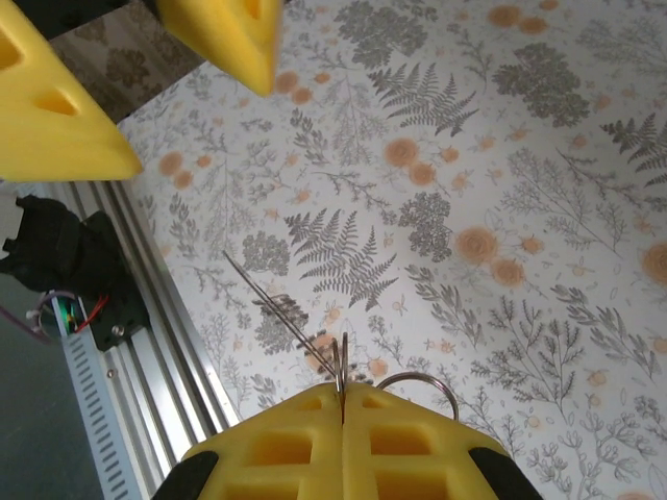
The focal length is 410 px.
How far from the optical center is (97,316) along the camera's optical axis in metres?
0.51

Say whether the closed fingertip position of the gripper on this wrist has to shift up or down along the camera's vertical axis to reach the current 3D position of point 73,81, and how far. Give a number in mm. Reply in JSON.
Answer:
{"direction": "up", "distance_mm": 68}

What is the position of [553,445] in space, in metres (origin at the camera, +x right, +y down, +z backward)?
(0.187, 0.168, -0.345)

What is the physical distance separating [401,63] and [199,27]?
1.620ft

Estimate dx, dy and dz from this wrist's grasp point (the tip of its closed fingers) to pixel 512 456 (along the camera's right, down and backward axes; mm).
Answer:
(151, 144, -257)

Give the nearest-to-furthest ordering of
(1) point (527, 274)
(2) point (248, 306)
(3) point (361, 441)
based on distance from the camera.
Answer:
(3) point (361, 441)
(1) point (527, 274)
(2) point (248, 306)

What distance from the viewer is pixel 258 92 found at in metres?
0.10

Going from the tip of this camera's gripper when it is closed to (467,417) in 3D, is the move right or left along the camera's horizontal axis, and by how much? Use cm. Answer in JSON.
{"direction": "right", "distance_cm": 11.9}

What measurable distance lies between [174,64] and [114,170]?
0.72 meters

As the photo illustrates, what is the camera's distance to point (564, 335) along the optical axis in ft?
1.23

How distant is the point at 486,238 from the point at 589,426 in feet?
0.63

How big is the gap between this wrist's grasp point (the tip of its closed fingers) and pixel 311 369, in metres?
0.34

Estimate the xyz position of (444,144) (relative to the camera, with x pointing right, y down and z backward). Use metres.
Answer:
(0.128, -0.125, -0.481)

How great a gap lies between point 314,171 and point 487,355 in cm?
29.3

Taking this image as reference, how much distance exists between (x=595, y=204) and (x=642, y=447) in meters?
0.22

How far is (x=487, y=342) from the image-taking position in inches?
15.33

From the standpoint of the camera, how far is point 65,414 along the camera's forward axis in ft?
1.57

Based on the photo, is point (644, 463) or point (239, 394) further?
point (239, 394)

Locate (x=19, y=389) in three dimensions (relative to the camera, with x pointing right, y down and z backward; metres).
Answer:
(-0.399, 0.176, -0.506)

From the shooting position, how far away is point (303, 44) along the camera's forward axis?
23.88 inches

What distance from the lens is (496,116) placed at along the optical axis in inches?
18.80

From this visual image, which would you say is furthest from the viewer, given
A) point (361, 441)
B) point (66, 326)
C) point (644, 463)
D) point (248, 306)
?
point (66, 326)

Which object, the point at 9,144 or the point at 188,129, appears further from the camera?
the point at 188,129

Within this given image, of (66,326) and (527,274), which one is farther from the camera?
(66,326)

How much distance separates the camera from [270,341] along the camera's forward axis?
1.463 ft

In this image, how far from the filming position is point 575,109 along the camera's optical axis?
0.46 meters
